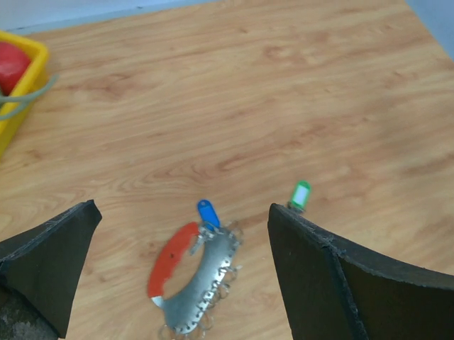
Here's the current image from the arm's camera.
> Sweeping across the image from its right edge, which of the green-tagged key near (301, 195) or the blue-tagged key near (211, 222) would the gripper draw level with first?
the green-tagged key
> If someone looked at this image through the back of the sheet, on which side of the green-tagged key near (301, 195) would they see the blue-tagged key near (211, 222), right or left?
right
